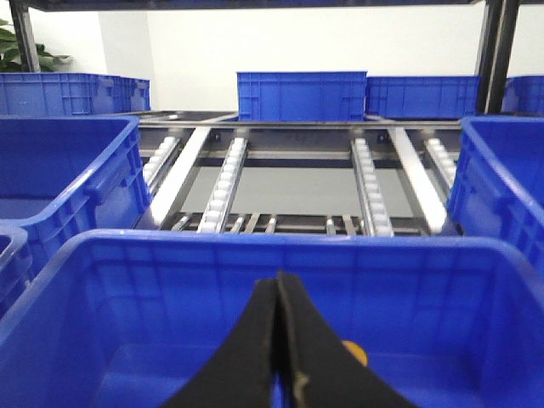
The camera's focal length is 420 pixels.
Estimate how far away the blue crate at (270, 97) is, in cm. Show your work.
Physical size ~ 38.8 cm
Edges: (239, 97), (364, 96)
Apparent size = sqrt((364 - 239)**2 + (97 - 96)**2) = 125 px
Distance from the camera = focal length * physical size / apparent size = 420 * 38.8 / 125 = 130.4 cm
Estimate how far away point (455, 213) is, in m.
0.652
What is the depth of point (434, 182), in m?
0.873
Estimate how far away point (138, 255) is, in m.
0.418
